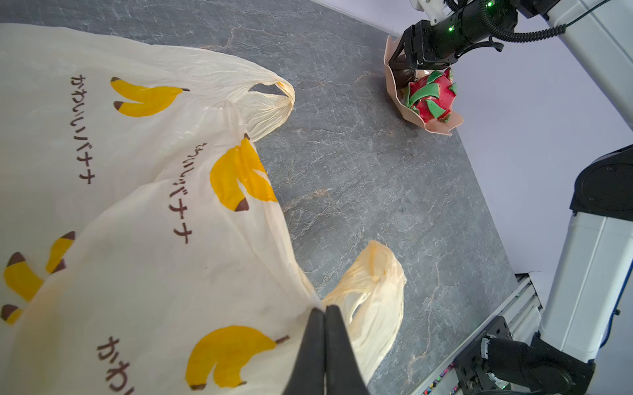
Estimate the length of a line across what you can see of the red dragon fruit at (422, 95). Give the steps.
Actual size ≈ 11.0 cm
Endpoints: (404, 95), (456, 95)
Size in the image = 456 − 404 = 52 px
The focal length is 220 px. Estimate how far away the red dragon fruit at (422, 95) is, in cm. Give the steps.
Distance = focal length × actual size / size in the image = 220 × 11.0 / 52 = 46.5 cm
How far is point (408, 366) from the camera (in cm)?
33.7
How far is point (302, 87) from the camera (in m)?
0.399
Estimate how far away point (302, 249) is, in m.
0.309
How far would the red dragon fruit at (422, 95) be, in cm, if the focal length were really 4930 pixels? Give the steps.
Distance = focal length × actual size / size in the image = 4930 × 11.0 / 52 = 1042.9 cm
